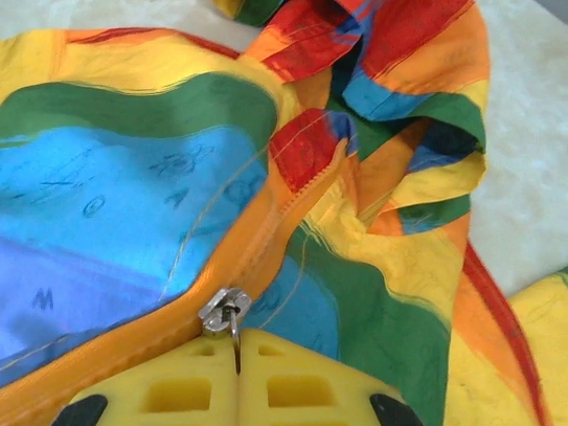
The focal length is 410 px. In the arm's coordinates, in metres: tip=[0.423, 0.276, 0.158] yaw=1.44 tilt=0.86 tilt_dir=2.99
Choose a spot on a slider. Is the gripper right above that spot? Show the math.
Slider: at (225, 309)
Spot straight below the gripper: (228, 363)
Offset right in the image ~ -0.002 m
Offset up in the image ~ 0.008 m
Image right, in the arm's axes = (cos(yaw), sin(yaw)) = (cos(1.44), sin(1.44)) = (0.130, 0.991)
Image up, in the arm's axes = (-sin(yaw), cos(yaw)) = (-0.991, 0.130)
Move = offset right * image right + offset up * image up = -0.002 * (0.130, 0.991) + 0.008 * (-0.991, 0.130) = (-0.008, -0.001) m
New position = tip + move = (0.423, 0.276) + (-0.008, -0.001) = (0.415, 0.275) m
Length of the move = sqrt((-0.008)**2 + (-0.001)**2) = 0.008 m
Lined up (within 0.02 m)? 0.008 < 0.02, so yes
